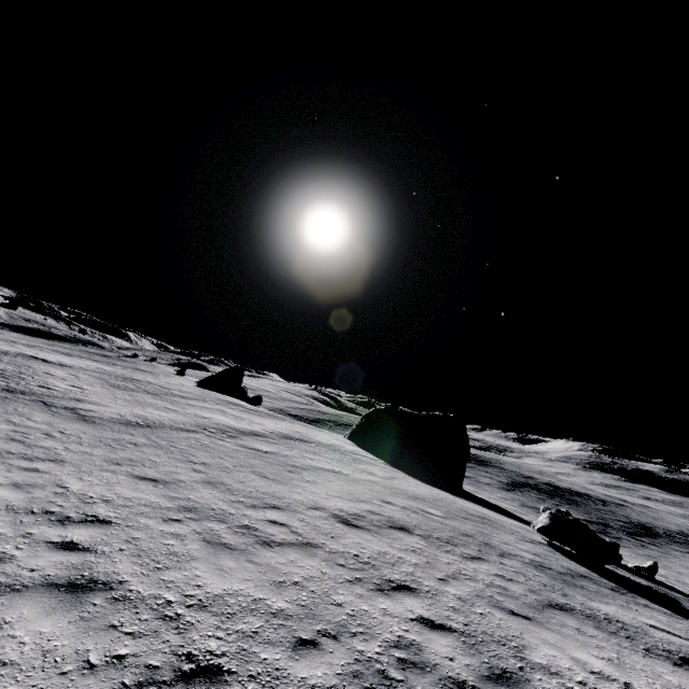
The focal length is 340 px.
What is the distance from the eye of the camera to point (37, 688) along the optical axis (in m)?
3.07

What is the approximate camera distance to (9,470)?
7738mm

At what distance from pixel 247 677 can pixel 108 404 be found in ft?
67.5

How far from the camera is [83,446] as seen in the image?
11.0 metres

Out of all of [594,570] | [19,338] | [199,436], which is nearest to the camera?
[594,570]

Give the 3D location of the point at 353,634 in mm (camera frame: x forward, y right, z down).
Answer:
(4836, 128, 4073)

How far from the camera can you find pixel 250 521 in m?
8.05

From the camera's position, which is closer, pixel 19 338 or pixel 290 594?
pixel 290 594

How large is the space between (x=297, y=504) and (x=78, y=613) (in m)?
6.56

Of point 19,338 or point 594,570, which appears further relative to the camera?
point 19,338

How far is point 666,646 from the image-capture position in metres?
7.17

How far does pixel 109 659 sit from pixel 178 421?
17686 mm

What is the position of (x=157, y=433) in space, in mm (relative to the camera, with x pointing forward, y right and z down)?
(15398, -8349, 3970)

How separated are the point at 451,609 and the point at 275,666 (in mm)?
3701

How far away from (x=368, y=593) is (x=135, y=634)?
12.1ft

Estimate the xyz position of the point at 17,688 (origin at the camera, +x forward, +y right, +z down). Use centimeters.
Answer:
(303, -287, 302)

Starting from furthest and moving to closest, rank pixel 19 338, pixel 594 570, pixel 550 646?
pixel 19 338 > pixel 594 570 > pixel 550 646

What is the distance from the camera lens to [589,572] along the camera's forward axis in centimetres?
1142

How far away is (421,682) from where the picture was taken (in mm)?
4250

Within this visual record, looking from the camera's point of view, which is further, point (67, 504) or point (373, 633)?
point (67, 504)

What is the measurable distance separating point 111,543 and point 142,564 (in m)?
0.87

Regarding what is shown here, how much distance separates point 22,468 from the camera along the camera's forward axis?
8.03 m

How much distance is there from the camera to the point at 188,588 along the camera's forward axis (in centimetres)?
500
